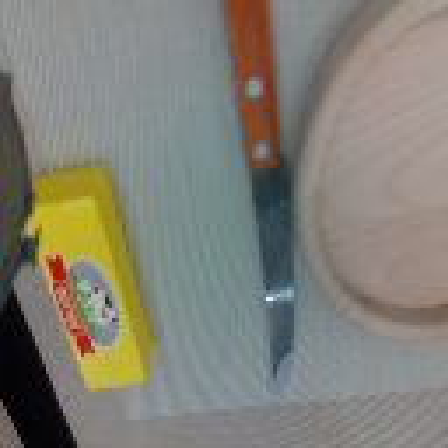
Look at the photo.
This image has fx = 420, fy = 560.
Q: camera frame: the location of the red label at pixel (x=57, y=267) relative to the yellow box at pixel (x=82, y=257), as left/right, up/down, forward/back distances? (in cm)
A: left 1.3 centimeters / down 0.4 centimeters / forward 0.3 centimeters
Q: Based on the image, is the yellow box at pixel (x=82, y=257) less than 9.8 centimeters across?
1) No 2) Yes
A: 2
